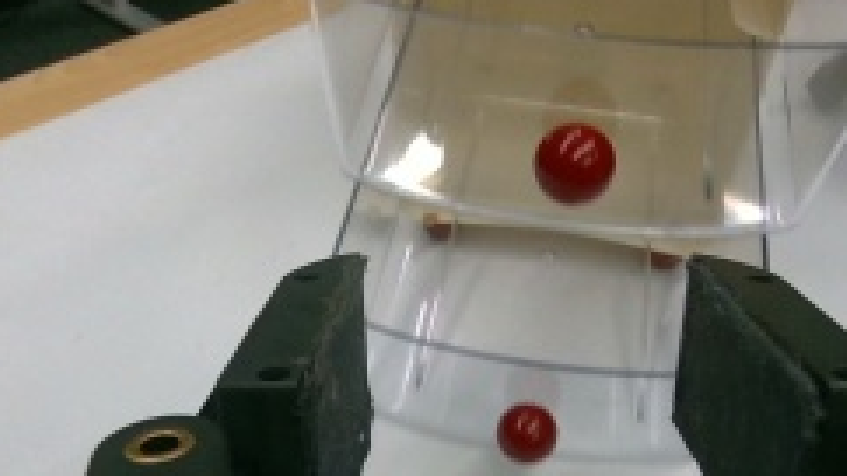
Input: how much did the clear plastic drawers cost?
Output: i can't tell the price of the drawers from a photo.
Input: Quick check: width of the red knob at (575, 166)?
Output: 1.6cm
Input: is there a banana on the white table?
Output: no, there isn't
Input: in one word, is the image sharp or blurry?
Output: blurry
